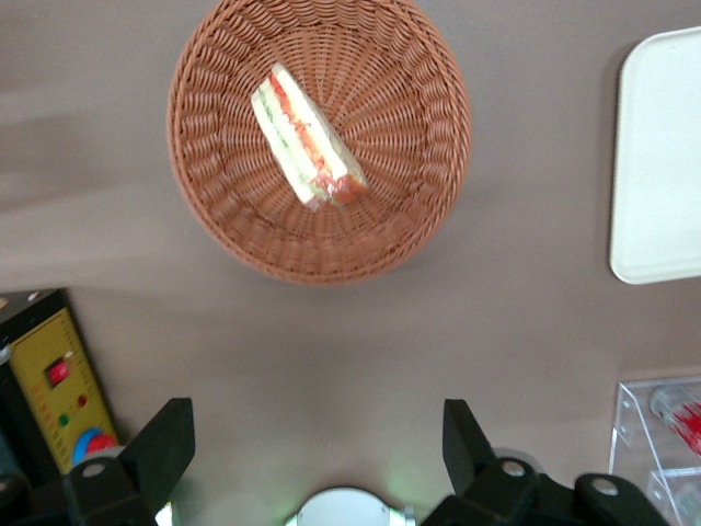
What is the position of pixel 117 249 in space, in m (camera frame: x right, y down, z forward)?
(-0.283, -0.023, 0.507)

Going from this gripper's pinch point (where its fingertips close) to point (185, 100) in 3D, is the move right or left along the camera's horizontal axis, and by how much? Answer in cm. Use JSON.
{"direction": "left", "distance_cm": 14.6}

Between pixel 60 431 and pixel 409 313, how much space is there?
0.431m

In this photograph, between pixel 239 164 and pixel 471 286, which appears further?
pixel 471 286

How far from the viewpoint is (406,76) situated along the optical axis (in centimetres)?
42.4

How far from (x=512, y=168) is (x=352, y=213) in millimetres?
182

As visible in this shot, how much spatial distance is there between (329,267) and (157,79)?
0.266m

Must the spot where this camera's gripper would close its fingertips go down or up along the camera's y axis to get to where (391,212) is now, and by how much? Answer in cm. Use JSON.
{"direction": "up", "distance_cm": 11.5}

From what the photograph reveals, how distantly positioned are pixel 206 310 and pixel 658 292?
1.831ft

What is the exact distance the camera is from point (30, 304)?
47.7 cm

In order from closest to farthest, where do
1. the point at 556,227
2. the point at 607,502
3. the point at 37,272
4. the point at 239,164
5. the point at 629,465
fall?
the point at 607,502 → the point at 239,164 → the point at 556,227 → the point at 37,272 → the point at 629,465

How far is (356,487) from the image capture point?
63.6 cm

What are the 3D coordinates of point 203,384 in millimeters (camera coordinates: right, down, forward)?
(-204, 156, 574)

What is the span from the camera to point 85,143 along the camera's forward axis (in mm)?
464

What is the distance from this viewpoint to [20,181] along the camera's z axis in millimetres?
480

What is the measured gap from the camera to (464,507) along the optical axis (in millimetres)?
84

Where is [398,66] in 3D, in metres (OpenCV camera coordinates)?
(0.044, -0.201, 0.420)

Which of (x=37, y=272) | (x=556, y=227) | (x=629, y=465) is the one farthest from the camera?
(x=629, y=465)

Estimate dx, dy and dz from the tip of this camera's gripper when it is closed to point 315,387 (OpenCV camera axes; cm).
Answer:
(-3.8, 10.7, 40.8)

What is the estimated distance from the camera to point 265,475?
629mm

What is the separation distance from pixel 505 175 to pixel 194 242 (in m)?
0.365

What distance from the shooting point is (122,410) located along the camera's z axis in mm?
592

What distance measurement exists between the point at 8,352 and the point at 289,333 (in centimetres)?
29.4

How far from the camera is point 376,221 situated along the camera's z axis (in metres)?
0.475

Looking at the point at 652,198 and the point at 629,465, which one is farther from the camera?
the point at 629,465

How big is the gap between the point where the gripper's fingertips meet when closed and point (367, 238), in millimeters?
324

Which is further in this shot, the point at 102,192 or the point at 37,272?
the point at 37,272
